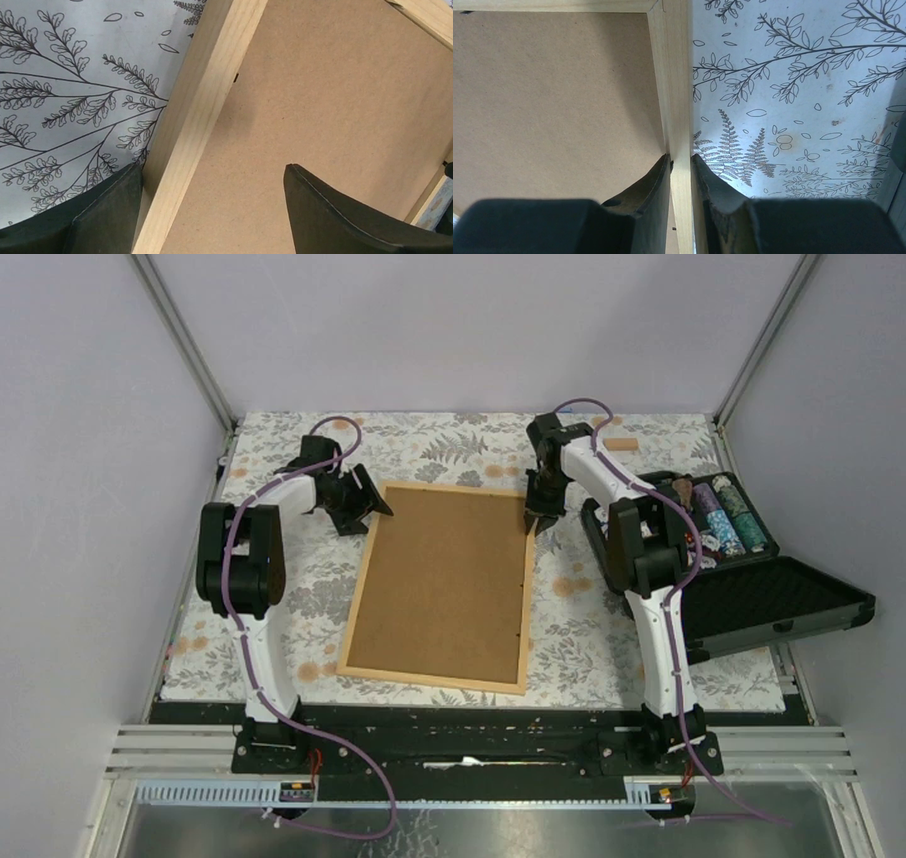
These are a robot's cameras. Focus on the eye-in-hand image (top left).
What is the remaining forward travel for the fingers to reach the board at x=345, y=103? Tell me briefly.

Still 58 mm.

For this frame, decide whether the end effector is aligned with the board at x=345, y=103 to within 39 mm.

no

